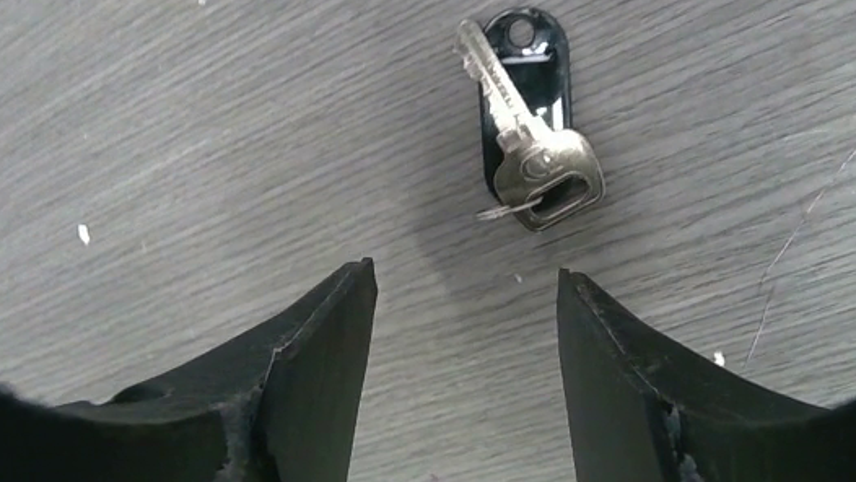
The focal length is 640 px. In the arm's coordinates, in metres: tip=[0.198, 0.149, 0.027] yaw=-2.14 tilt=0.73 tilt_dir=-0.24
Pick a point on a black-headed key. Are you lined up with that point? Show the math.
Black-headed key: at (524, 131)
Going straight down, the gripper lands at: (480, 269)
Gap right in the image ≈ 0.011 m
Gap up in the image ≈ 0.036 m
Image right, in the arm's axes = (cos(yaw), sin(yaw)) = (cos(-2.14), sin(-2.14)) = (-0.539, -0.842)
Image up, in the arm's axes = (-sin(yaw), cos(yaw)) = (0.842, -0.539)
Move = gap right × image right + gap up × image up = 0.011 × (-0.539, -0.842) + 0.036 × (0.842, -0.539) = (0.024, -0.029) m
Goal = tip + move = (0.198, 0.149) + (0.024, -0.029) = (0.222, 0.120) m
Length of the move = √(0.024² + (-0.029)²) = 0.038 m
Lined up (within 0.02 m)? 0.038 ≥ 0.02, so no
